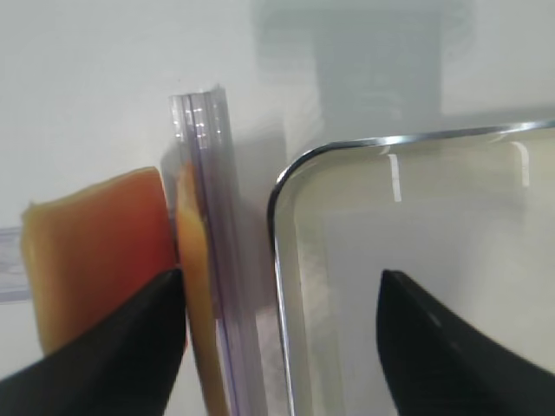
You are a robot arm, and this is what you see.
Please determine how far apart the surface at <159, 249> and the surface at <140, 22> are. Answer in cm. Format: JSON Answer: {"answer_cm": 8.9}
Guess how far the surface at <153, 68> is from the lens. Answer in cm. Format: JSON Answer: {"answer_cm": 17.3}
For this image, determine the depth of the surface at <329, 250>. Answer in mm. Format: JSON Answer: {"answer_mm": 192}
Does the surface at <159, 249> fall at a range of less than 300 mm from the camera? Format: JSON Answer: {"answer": true}
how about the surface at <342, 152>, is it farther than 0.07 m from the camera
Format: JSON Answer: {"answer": true}
